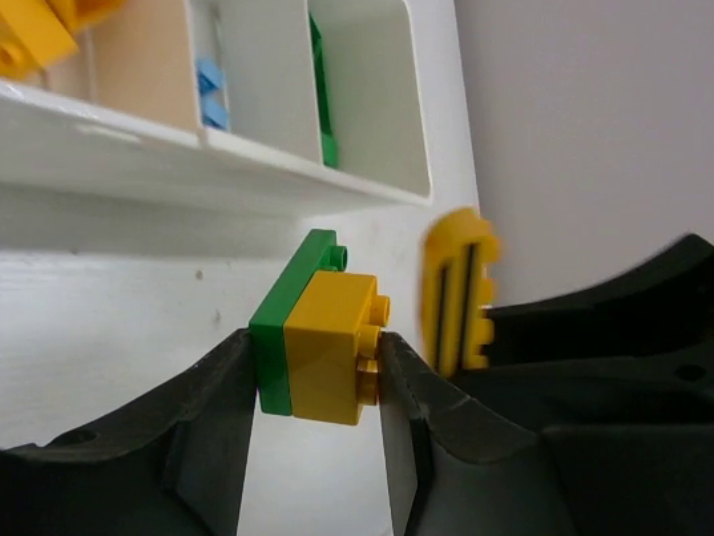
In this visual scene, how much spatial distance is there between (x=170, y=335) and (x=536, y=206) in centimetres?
65.1

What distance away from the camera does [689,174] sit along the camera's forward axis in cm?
68.7

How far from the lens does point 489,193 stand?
0.819m

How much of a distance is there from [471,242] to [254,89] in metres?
0.183

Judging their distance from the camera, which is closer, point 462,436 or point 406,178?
point 462,436

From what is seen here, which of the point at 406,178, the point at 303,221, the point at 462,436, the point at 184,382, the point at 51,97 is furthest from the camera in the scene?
the point at 303,221

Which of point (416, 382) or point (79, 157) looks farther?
point (79, 157)

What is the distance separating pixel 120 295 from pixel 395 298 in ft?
0.957

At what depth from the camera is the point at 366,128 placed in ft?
1.158

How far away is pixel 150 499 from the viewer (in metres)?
0.060

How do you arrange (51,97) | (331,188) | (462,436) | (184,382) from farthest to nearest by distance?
(331,188) → (51,97) → (184,382) → (462,436)

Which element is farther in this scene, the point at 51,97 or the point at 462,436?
the point at 51,97

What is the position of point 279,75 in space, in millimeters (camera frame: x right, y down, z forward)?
(-42, -105, 286)

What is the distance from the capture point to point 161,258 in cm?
25.8

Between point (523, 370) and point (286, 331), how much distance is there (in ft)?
0.310

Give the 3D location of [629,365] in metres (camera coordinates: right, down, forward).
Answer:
(0.095, 0.034, 0.180)

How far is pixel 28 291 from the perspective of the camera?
199 mm

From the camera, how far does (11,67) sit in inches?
7.12

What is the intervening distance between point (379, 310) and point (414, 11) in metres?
0.600

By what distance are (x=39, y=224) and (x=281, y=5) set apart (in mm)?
172

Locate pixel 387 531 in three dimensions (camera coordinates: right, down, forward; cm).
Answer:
(2.5, 21.4, 41.5)

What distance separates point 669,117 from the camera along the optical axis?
70.3cm

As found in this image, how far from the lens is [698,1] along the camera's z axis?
2.278ft
